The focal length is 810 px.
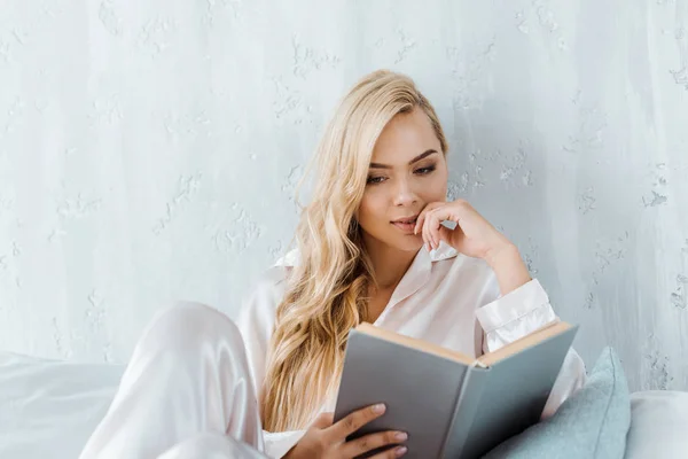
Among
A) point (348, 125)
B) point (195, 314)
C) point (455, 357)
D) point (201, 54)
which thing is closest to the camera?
point (455, 357)

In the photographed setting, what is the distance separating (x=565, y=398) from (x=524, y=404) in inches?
7.1

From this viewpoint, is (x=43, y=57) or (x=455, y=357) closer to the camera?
(x=455, y=357)

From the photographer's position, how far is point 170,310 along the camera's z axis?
1.19 m

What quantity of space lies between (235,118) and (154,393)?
0.85 m

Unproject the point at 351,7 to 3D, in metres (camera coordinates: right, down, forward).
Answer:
(0.02, -0.47, 1.71)

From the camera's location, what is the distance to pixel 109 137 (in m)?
1.87

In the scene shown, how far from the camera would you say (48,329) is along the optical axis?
1950mm

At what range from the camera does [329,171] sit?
60.7 inches

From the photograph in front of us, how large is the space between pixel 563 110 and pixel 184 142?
2.72ft

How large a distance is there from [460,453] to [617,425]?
0.70 ft

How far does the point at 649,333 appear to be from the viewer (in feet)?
5.28

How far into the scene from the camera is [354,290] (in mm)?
1616

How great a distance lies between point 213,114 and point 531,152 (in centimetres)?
70

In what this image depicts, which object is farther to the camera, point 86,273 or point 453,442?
point 86,273

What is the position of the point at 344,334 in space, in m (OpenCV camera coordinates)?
(0.00, 0.21, 1.59)

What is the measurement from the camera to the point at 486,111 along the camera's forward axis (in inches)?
65.6

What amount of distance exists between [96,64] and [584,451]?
54.4 inches

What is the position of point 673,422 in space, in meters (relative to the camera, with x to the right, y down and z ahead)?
(0.46, 0.27, 1.12)

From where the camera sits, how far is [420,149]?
149 centimetres

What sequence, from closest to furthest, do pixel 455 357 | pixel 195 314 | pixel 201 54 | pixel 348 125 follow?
1. pixel 455 357
2. pixel 195 314
3. pixel 348 125
4. pixel 201 54

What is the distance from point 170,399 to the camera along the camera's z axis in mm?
1101
